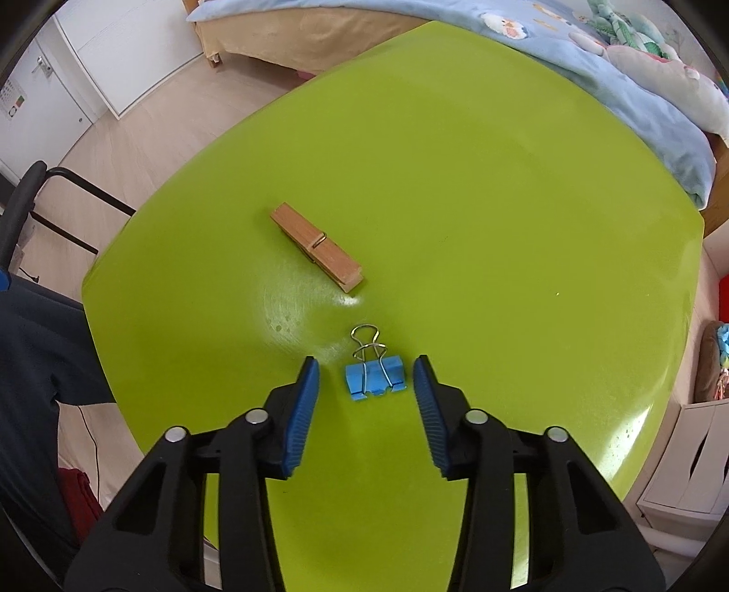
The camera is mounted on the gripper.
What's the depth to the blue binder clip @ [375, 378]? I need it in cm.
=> Roughly 12.1 cm from the viewpoint.
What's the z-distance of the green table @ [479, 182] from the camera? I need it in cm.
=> Around 15.8 cm.
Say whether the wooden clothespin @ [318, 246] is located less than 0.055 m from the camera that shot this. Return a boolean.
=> false
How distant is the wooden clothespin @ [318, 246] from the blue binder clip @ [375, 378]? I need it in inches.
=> I'd say 2.7 in.
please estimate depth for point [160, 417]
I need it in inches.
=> Estimated at 4.8 in.
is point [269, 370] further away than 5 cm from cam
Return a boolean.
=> true
